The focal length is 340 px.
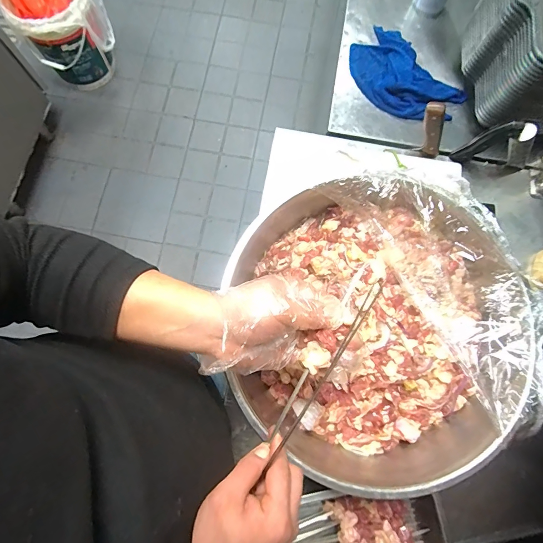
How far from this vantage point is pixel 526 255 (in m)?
0.63

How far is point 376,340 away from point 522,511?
1.264 ft

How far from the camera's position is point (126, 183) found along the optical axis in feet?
5.01

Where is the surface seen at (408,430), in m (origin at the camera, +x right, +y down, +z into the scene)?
(0.186, 0.214, 0.462)

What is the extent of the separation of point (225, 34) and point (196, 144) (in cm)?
64.5

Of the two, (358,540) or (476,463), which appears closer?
(476,463)

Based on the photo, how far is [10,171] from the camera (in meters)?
1.37

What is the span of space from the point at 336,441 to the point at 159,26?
2.01m

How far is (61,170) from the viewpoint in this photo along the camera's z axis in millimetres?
1536

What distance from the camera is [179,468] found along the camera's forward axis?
0.30 meters

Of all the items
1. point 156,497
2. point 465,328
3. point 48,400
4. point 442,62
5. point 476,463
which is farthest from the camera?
point 442,62

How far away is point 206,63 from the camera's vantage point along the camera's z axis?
5.512 feet

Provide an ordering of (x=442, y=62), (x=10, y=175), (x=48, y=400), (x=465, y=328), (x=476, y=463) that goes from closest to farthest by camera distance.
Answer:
(x=48, y=400) < (x=476, y=463) < (x=465, y=328) < (x=442, y=62) < (x=10, y=175)

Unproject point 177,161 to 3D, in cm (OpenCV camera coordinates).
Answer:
(-42.0, -49.5, 153.5)

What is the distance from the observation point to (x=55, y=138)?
1.54 meters

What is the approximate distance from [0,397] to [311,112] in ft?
5.35

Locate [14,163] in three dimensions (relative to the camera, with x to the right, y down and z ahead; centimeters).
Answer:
(-102.5, -43.0, 136.1)

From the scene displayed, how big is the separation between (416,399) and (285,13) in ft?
6.66

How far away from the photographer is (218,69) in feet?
5.49

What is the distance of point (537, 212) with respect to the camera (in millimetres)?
646

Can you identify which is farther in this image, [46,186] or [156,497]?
[46,186]

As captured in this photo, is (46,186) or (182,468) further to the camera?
(46,186)

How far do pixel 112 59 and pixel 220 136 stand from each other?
593mm
